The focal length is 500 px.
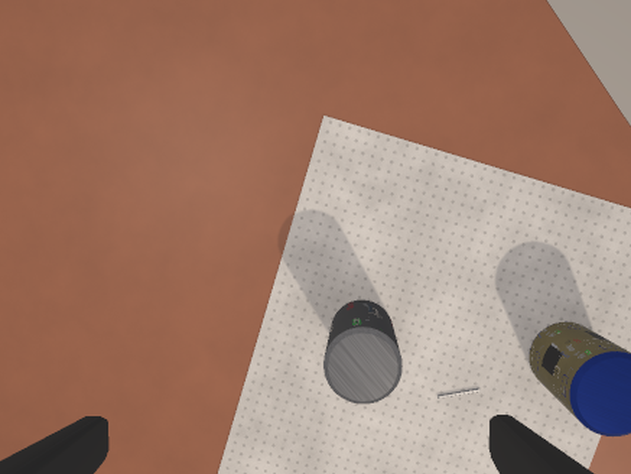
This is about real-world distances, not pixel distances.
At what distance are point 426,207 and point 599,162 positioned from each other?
18.1 cm

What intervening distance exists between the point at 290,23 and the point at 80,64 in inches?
8.97

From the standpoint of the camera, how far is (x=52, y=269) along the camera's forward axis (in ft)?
1.837

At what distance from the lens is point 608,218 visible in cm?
50.3

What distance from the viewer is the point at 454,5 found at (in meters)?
0.502

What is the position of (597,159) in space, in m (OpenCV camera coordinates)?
(0.287, -0.079, 0.501)

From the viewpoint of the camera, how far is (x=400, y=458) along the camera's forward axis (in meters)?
0.540

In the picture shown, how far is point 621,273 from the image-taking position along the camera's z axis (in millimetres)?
505

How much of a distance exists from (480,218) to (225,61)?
1.020ft

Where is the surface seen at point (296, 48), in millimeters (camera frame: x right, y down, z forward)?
(-19, -194, 519)

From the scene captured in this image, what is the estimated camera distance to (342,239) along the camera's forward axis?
1.731 feet

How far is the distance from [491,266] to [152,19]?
43.8 centimetres

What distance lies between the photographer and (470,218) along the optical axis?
51.5 cm

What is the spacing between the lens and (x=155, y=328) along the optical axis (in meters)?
0.555

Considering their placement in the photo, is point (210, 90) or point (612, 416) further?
point (210, 90)

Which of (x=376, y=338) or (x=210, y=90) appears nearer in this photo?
(x=376, y=338)
